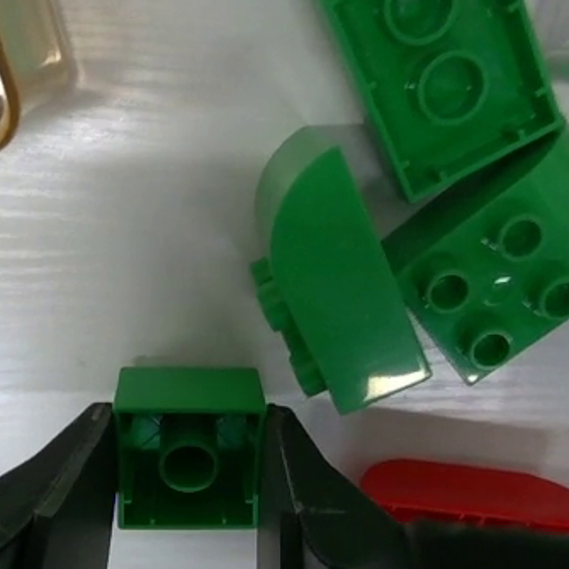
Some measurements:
Query: In a horizontally mirrored copy of this shot, the small square green lego at column 191, row 467 sits on which side of the long green brick at column 420, row 48, right or left?
Result: right
Query: Discarding the one that sits lower in the picture, which of the long green brick at column 420, row 48 or the small square green lego at column 191, row 467 is kept?
Result: the long green brick
Query: Which of the small square green lego at column 191, row 467 or the long green brick at column 420, row 48 leaves more empty space between itself and the bottom of the image?
Result: the long green brick
